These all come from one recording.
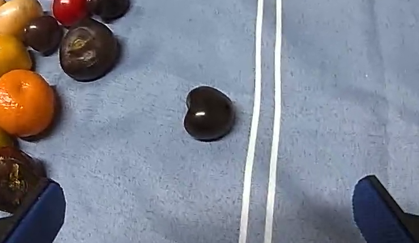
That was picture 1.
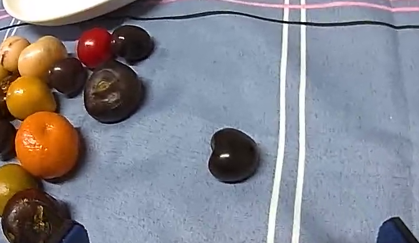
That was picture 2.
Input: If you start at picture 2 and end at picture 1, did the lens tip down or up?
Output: Down
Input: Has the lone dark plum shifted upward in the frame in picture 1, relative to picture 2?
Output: Yes
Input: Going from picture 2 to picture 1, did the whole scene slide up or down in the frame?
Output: Up
